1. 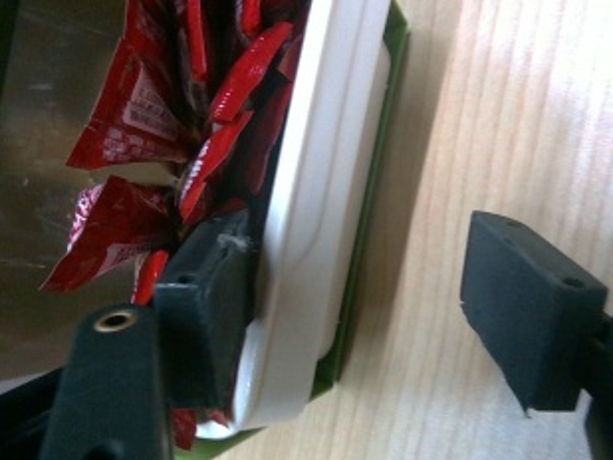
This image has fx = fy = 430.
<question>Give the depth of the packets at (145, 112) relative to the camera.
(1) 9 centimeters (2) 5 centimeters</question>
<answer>1</answer>
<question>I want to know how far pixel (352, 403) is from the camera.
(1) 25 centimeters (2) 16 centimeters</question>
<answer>2</answer>
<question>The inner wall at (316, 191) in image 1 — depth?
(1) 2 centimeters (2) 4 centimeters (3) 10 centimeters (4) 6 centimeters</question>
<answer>3</answer>
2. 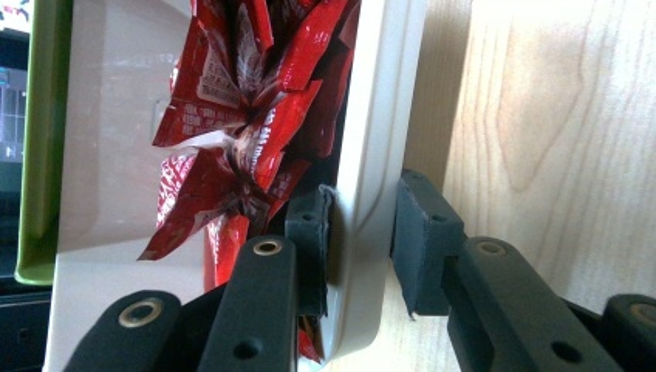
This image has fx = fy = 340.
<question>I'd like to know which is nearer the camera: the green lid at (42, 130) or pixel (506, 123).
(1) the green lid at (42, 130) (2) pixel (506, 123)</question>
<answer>2</answer>
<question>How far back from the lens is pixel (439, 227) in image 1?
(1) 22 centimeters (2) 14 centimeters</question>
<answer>2</answer>
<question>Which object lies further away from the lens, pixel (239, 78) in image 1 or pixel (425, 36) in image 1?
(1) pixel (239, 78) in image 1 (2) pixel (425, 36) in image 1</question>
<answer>2</answer>
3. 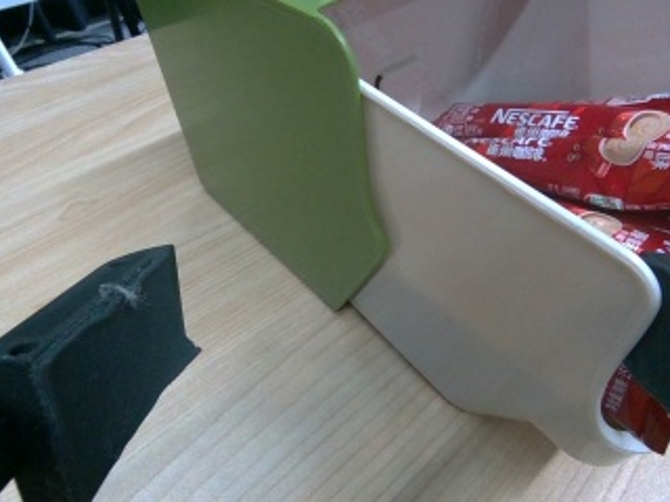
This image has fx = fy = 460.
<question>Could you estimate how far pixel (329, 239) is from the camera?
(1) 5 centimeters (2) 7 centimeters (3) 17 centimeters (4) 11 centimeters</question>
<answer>3</answer>
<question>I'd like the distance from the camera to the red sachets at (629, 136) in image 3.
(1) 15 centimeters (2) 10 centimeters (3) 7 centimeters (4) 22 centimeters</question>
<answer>1</answer>
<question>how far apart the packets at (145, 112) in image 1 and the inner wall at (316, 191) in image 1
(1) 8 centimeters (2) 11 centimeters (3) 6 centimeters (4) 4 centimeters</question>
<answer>4</answer>
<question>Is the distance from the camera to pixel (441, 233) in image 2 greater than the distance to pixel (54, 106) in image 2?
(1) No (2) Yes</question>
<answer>1</answer>
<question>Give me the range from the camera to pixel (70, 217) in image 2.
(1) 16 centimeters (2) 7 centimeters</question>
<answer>1</answer>
